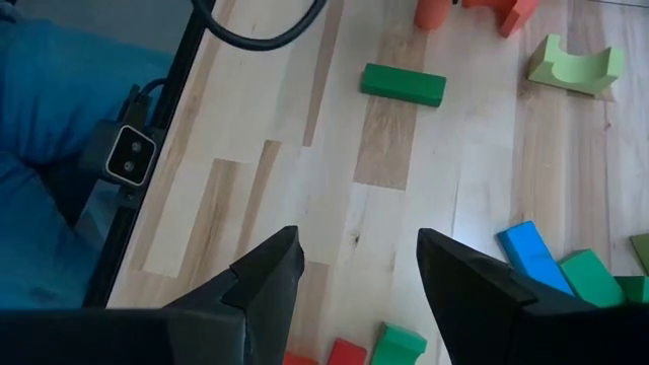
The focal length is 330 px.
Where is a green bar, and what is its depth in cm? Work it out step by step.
Pixel: (407, 85)
Edge pixels: (362, 77), (443, 92)
Apparent span = sqrt((443 - 362)^2 + (92 - 77)^2) = 82 px
True span ≈ 7.5 cm
Depth = focal length * true span / apparent span = 330 * 7.5 / 82 = 30.2 cm
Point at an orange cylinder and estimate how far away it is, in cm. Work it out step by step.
Pixel: (427, 21)
Edge pixels: (416, 15), (447, 15)
Apparent span = 447 - 416 = 31 px
True span ≈ 3.1 cm
Depth = focal length * true span / apparent span = 330 * 3.1 / 31 = 33.0 cm
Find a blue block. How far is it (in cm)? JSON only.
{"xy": [532, 262], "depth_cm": 24.5}
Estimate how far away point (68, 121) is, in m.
0.592
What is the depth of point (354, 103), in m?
0.310
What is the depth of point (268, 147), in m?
0.304
